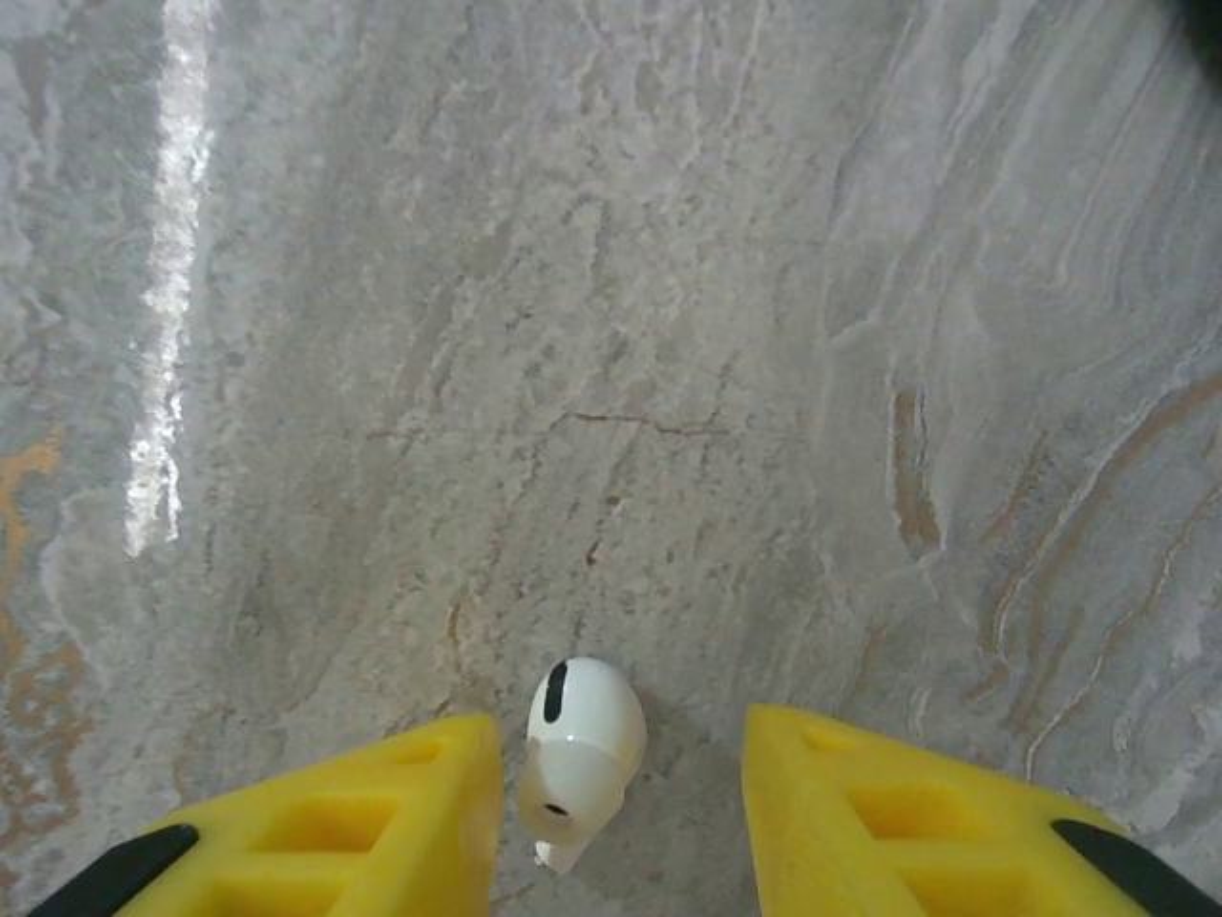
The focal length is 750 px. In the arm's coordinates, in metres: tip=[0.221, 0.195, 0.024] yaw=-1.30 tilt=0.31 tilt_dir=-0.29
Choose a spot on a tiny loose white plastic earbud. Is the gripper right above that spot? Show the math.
Tiny loose white plastic earbud: pixel (577, 736)
Going straight down, the gripper lands at: (622, 741)
Offset right in the image ≈ -0.006 m
Offset up in the image ≈ 0.002 m
Image right, in the arm's axes = (cos(yaw), sin(yaw)) = (cos(-1.30), sin(-1.30)) = (0.267, -0.964)
Image up, in the arm's axes = (-sin(yaw), cos(yaw)) = (0.964, 0.267)
Move = offset right * image right + offset up * image up = -0.006 * (0.267, -0.964) + 0.002 * (0.964, 0.267) = (0.000, 0.006) m
Goal = tip + move = (0.221, 0.195) + (0.000, 0.006) = (0.221, 0.201) m
Distance to move = sqrt(0.000^2 + 0.006^2) = 0.006 m
Lined up (within 0.02 m)? 0.006 < 0.02, so yes
